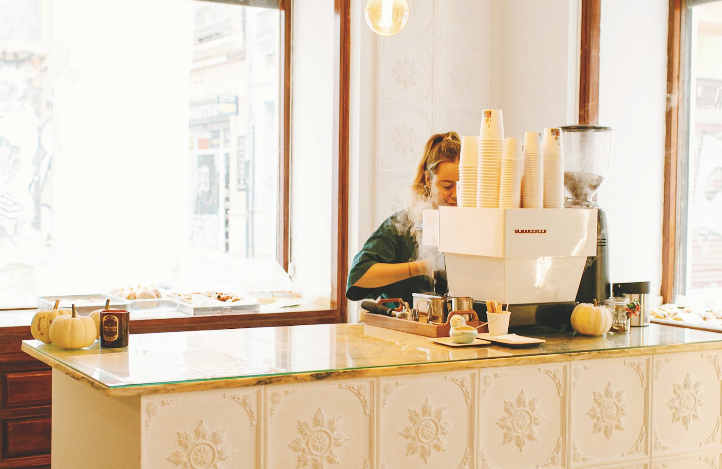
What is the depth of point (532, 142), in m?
2.73
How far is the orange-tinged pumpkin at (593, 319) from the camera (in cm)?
278.1
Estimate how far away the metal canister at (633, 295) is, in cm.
302.5
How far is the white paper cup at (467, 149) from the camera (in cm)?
278.3
